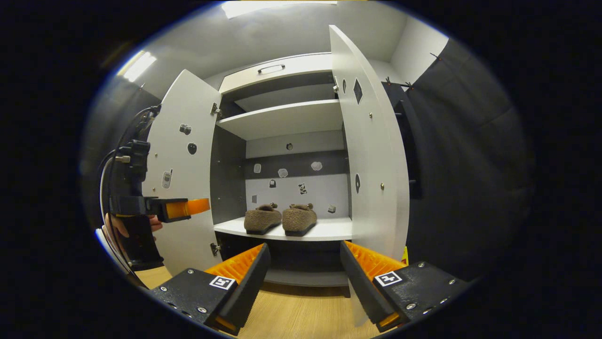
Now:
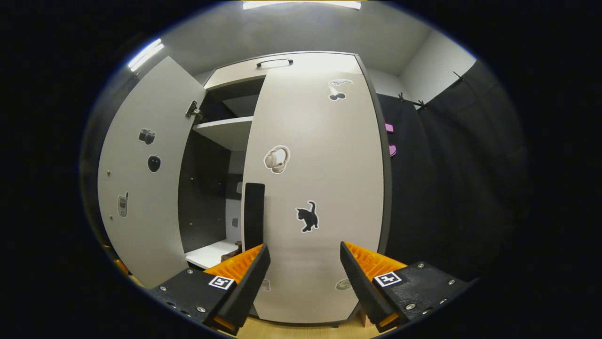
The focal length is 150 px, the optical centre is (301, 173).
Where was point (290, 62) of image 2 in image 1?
[283, 67]
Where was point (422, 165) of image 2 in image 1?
[415, 139]
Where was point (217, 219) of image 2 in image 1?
[239, 197]
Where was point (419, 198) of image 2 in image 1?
[416, 169]
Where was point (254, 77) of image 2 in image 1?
[257, 81]
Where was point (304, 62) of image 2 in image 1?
[296, 64]
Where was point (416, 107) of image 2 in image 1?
[404, 88]
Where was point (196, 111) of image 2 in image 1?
[217, 110]
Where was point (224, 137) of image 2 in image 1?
[239, 129]
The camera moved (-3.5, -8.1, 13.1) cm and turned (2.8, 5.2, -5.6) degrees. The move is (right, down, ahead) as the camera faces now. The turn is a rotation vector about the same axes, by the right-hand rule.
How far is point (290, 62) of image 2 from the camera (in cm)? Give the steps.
Same point in image 1: (283, 67)
Lens distortion: too large to triangulate
Estimated depth ~ 33.9 cm
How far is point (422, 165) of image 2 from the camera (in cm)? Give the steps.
Same point in image 1: (415, 139)
Lens distortion: too large to triangulate
Estimated depth ~ 64.6 cm
